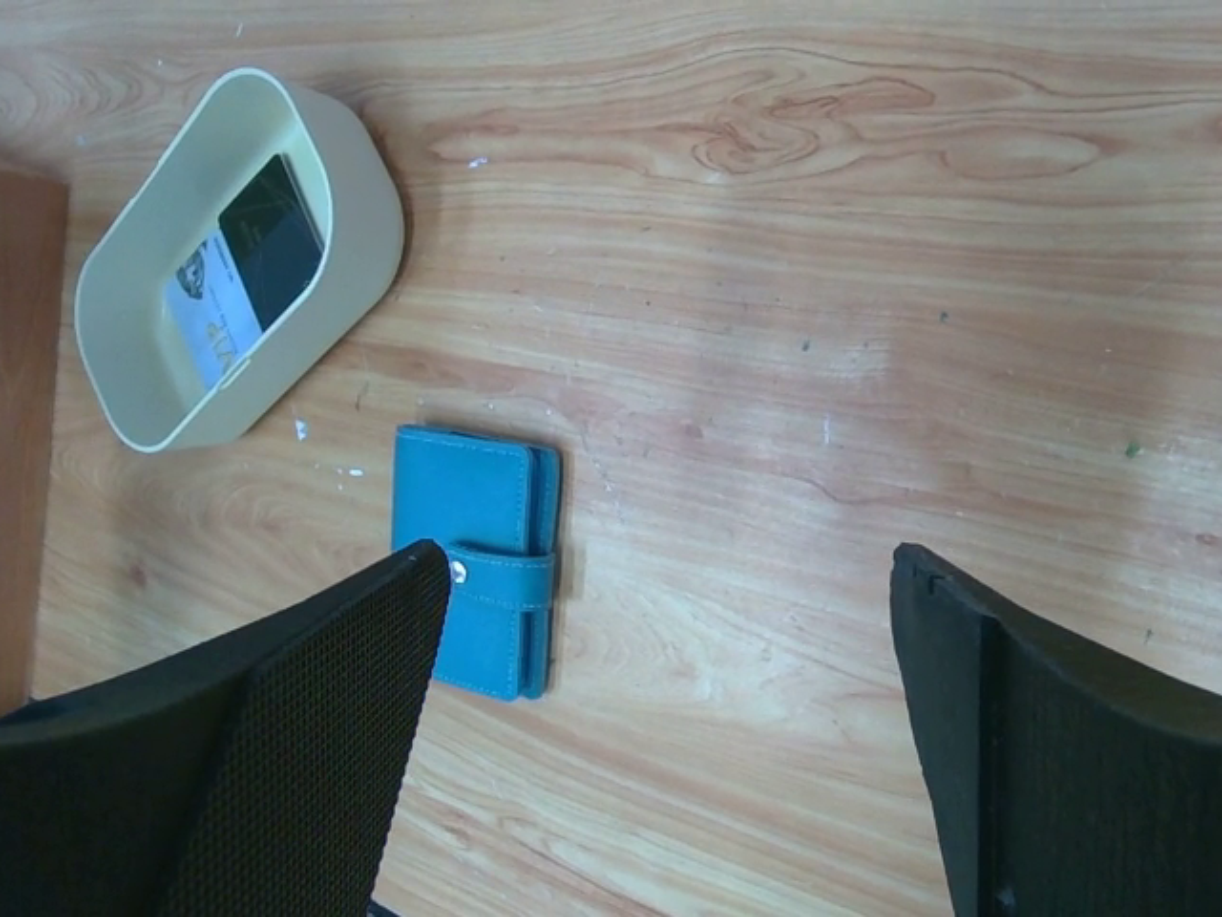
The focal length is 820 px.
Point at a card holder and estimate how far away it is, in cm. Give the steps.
Pixel: (474, 482)
Opposite edges: (465, 688), (479, 436)
Size in pixels = sqrt((479 - 465)^2 + (688 - 436)^2) = 252 px
Physical size ≈ 10.5 cm
Distance from the camera = focal length * physical size / size in pixels = 820 * 10.5 / 252 = 34.2 cm
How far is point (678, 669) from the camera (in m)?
0.31
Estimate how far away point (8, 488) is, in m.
0.49
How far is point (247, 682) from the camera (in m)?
0.08
